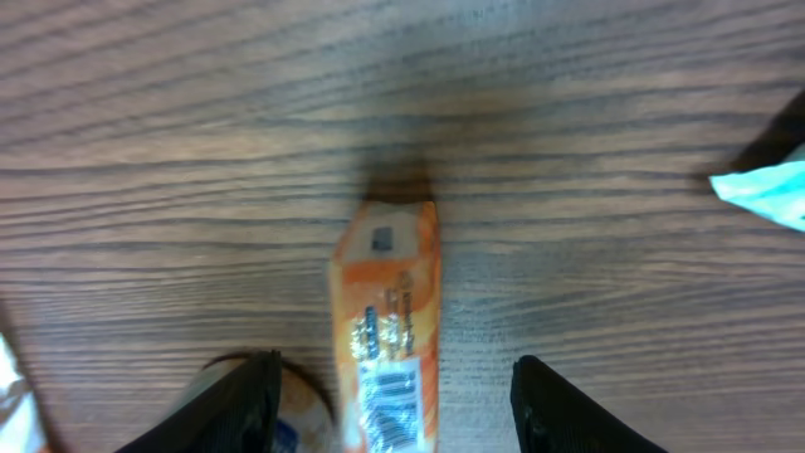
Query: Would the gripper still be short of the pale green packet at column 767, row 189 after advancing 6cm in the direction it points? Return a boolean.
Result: False
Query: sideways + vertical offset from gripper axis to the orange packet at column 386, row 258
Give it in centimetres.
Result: The in-plane displacement from the gripper axis to the orange packet at column 386, row 258 amounts to 0.3cm to the left and 2.4cm up.
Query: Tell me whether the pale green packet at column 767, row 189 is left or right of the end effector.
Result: That's right.
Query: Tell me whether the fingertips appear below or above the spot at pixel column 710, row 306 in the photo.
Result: The fingertips appear below the spot at pixel column 710, row 306 in the photo.
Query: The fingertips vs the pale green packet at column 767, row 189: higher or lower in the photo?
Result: In the photo, the fingertips appear lower than the pale green packet at column 767, row 189.
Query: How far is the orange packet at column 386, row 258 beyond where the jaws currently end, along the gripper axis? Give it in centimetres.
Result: 1.3cm from the fingertips.
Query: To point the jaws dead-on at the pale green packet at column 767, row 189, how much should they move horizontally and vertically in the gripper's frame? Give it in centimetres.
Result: It's 9.9cm to the right and 3.5cm up in the gripper's frame.
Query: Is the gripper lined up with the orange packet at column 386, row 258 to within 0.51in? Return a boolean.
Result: False
